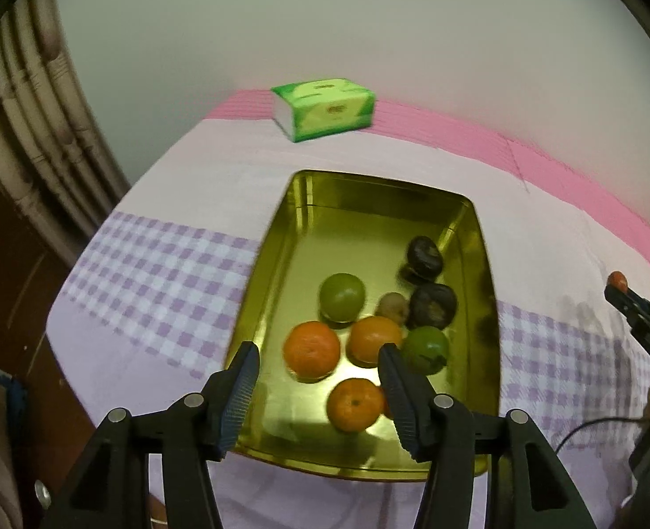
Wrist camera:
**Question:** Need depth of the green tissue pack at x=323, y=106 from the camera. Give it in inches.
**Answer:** 12.9

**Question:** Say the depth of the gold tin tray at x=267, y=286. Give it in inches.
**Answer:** 8.4

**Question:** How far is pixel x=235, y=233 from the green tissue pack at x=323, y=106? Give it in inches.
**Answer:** 8.4

